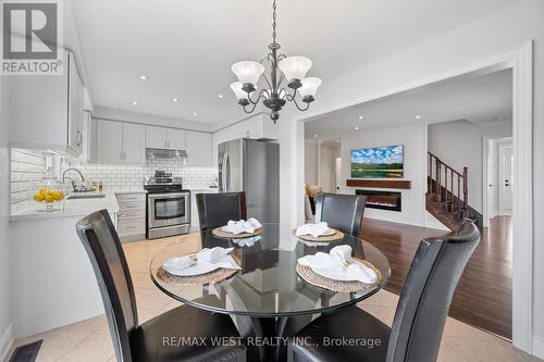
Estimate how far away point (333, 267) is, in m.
1.14
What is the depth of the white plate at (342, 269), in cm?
107.2
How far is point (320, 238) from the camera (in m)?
1.73
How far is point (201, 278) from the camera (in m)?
1.09
